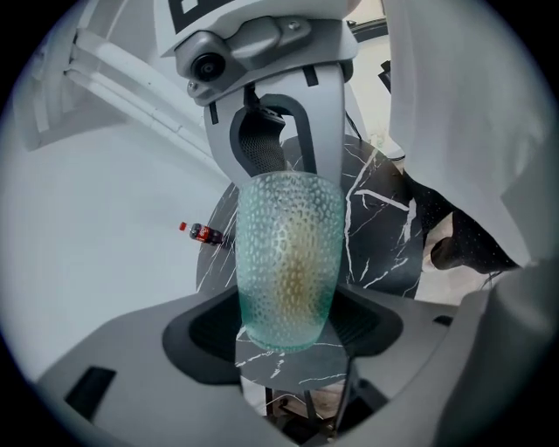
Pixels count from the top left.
Quick one: depth of the translucent pale green dimpled cup, in meters?
Answer: 0.046
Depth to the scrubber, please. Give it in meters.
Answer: not found
